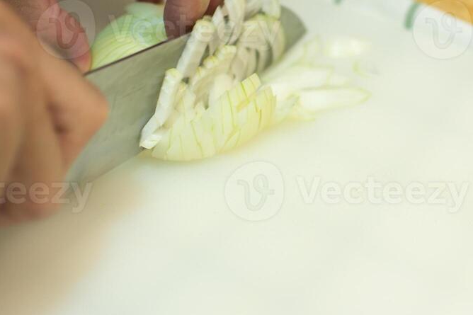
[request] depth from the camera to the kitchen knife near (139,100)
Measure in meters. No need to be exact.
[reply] 0.53
